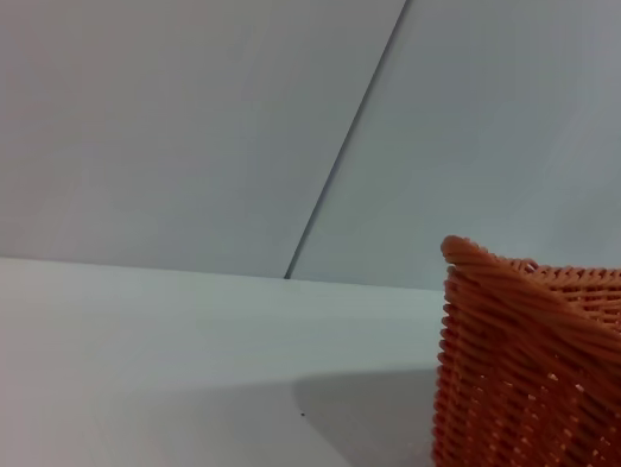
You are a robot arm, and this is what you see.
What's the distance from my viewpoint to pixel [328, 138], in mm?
416 mm
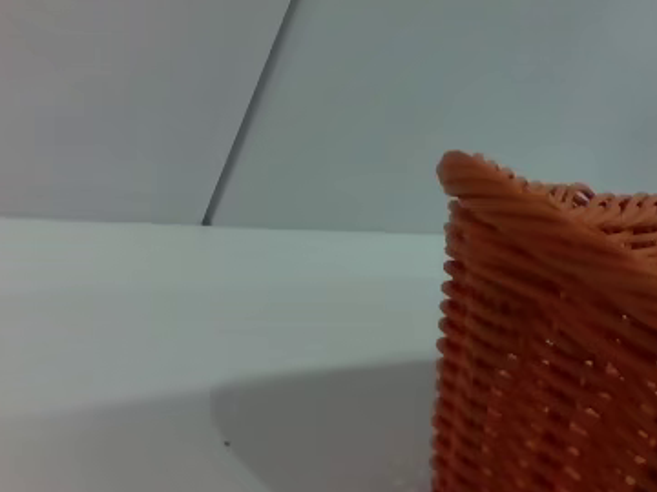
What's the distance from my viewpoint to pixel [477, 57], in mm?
490 mm
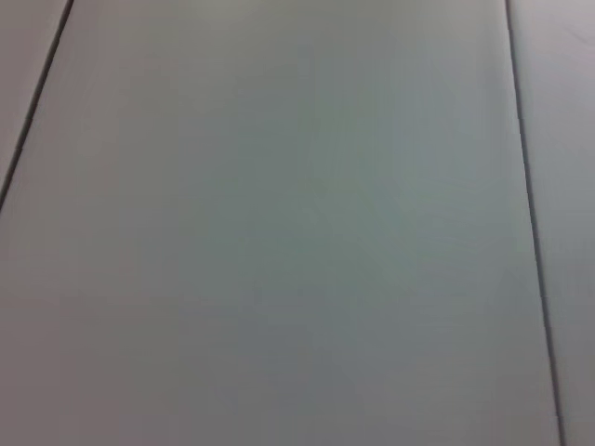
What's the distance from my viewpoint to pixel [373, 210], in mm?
425 mm
